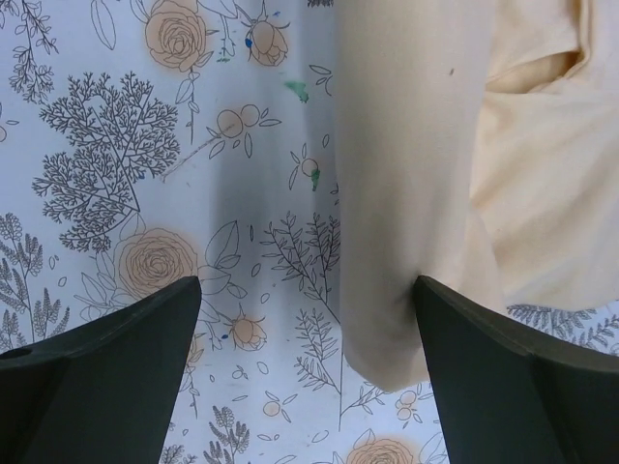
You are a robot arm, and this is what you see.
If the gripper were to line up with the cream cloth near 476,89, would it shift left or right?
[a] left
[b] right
b
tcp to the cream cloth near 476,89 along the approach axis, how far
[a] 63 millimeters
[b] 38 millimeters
b
